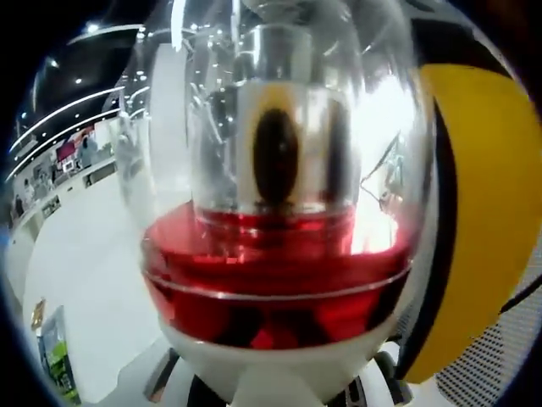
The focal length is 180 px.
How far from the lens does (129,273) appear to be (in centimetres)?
15.3
